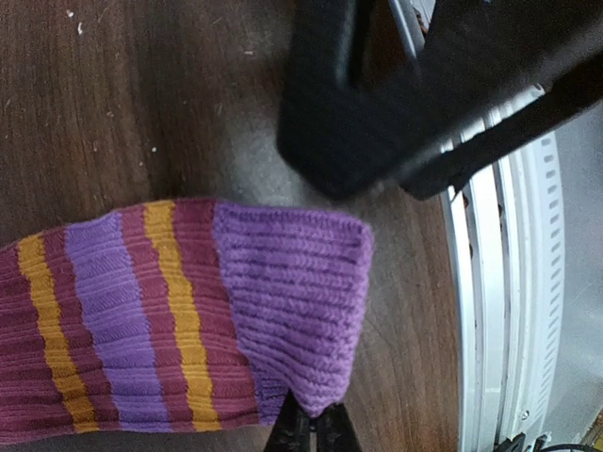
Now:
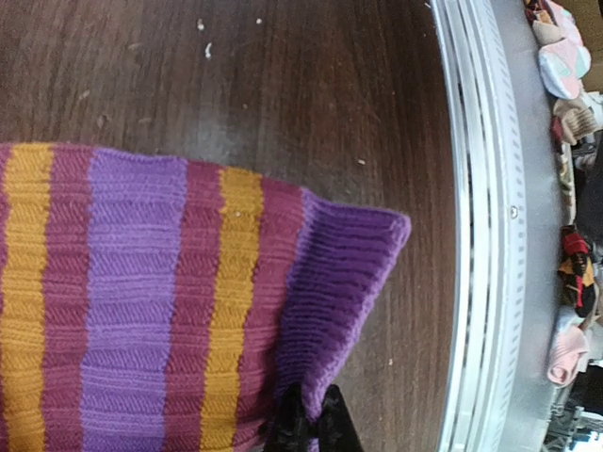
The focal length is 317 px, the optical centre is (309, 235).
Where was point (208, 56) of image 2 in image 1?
[80, 32]
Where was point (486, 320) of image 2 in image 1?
[500, 196]
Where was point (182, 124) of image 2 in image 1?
[71, 91]
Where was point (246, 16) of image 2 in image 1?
out of view
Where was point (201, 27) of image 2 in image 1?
[70, 14]
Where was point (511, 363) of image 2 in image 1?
[555, 248]
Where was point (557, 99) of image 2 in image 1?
out of view
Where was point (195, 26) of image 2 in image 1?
[66, 17]
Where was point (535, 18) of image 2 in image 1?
out of view
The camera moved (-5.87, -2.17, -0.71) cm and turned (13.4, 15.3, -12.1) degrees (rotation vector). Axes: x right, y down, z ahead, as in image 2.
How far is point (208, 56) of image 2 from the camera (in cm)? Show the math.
In image 1: (80, 32)
Lens distortion: too large to triangulate
Depth by eye ≈ 8.0 cm
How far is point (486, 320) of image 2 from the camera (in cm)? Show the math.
In image 1: (500, 196)
Lens distortion: too large to triangulate
Depth by eye ≈ 18.9 cm
